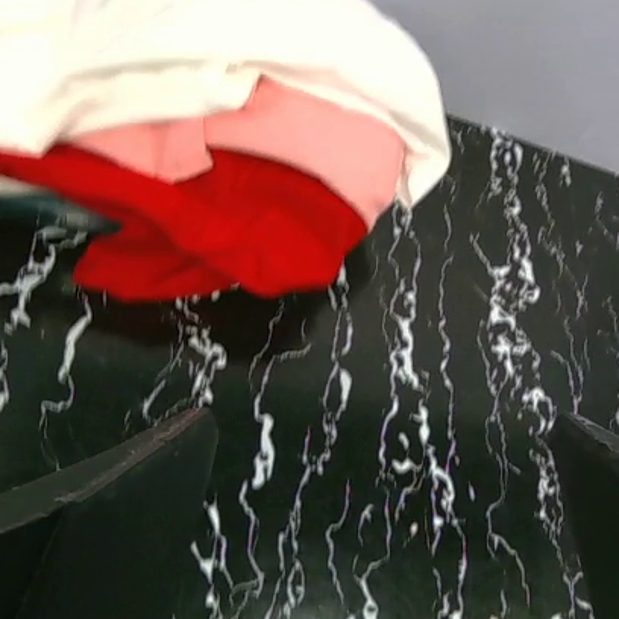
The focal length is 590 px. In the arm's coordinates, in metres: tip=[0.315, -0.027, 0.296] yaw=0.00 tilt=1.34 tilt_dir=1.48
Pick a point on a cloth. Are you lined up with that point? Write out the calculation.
Cloth: at (255, 223)
Spot straight below the gripper: (227, 551)
Offset right in the picture ≈ -0.019 m (measured parallel to the ground, though from here the point appears right of the landing spot)
Offset up in the picture ≈ 0.198 m
Picture right, in the arm's axes = (cos(yaw), sin(yaw)) = (cos(0.00), sin(0.00)) = (1.000, 0.000)
Picture up, in the arm's axes = (-sin(yaw), cos(yaw)) = (0.000, 1.000)
Move = offset right × picture right + offset up × picture up = -0.019 × (1.000, 0.000) + 0.198 × (0.000, 1.000) = (-0.019, 0.198) m
New position = tip + move = (0.315, -0.027) + (-0.019, 0.198) = (0.296, 0.171) m
Length of the move = √((-0.019)² + 0.198²) = 0.199 m
Lined up (within 0.02 m)? 0.199 ≥ 0.02, so no
